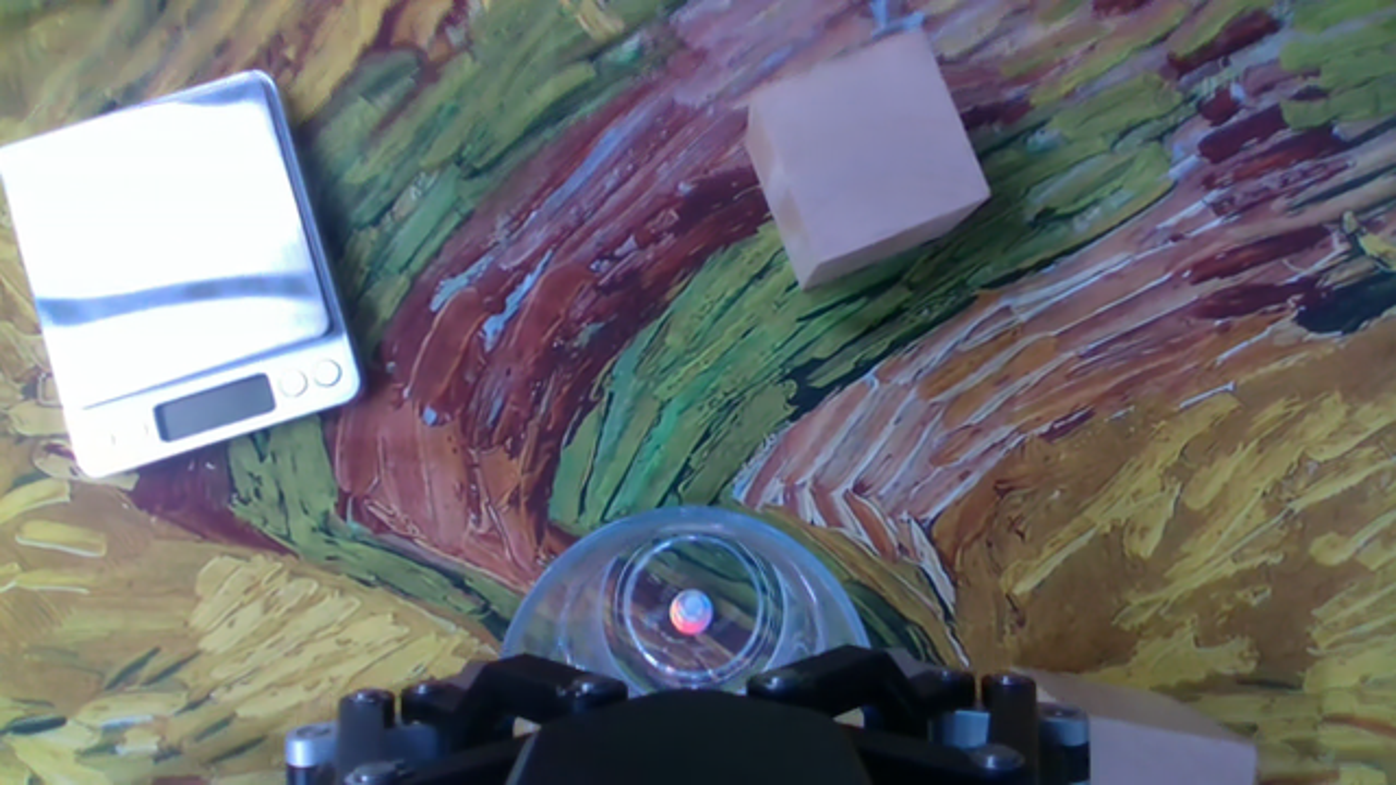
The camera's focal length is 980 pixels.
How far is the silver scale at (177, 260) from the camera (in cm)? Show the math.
Real span ≈ 12.4 cm
Opposite edges: (127, 111), (226, 438)
Apparent span = √((226 - 127)² + (438 - 111)²) = 342 px
Depth = focal length × real span / apparent span = 980 × 12.4 / 342 = 35.5 cm
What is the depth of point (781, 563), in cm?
34.9
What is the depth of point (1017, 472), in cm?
35.9
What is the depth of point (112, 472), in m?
0.354
